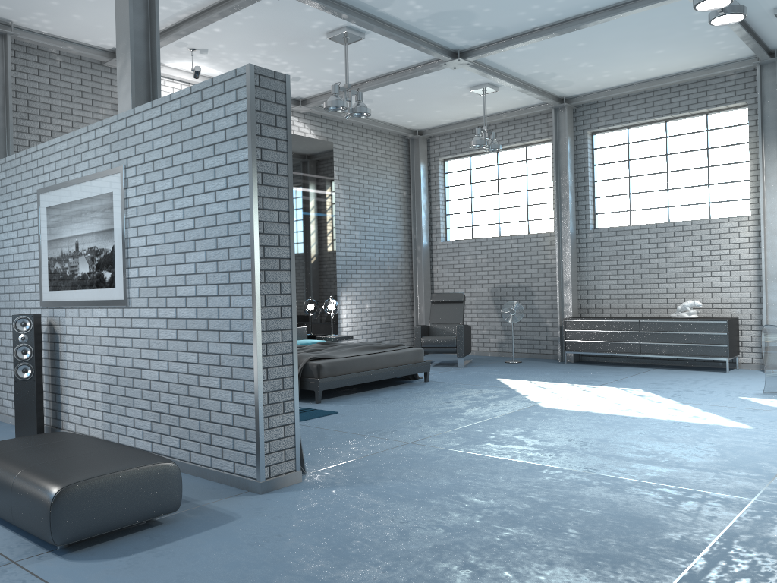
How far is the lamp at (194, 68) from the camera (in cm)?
780.4
